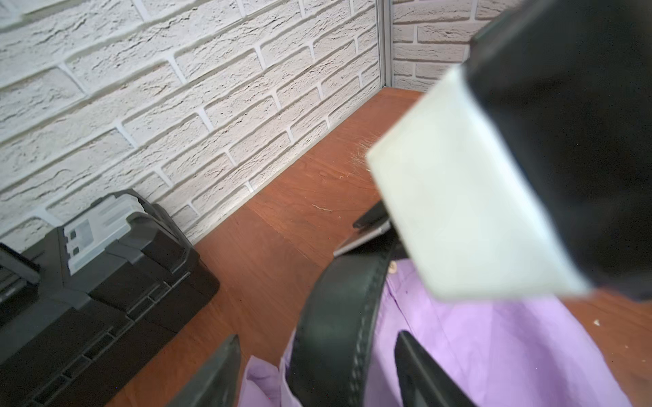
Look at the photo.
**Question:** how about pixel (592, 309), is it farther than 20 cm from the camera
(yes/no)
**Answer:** yes

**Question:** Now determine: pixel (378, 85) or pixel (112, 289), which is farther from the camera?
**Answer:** pixel (378, 85)

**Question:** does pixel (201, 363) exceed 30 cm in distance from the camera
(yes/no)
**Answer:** yes

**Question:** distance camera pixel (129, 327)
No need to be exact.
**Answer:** 32 cm

